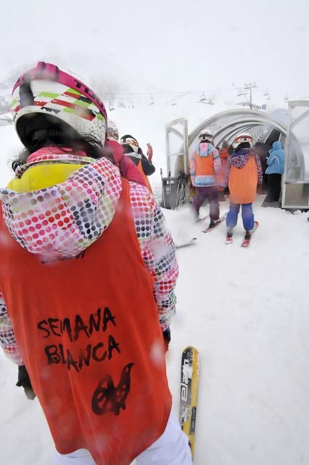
### Check whether the width of the child skier in orange vest at (242,185) is under 25 cm.
no

### How about the colorful striped helmet at (56,103), does it exceed 32 cm across?
no

### how far away is the child skier in orange vest at (242,185) from the camera in this shot
315.2 cm

### how long is the thing, the child skier in orange vest at (242,185)
116.9 cm

### So how long's the orange mesh bib at (243,183)?
51.4 cm

### how far away is the orange mesh bib at (243,183) from the camera in this shot
314.7 cm

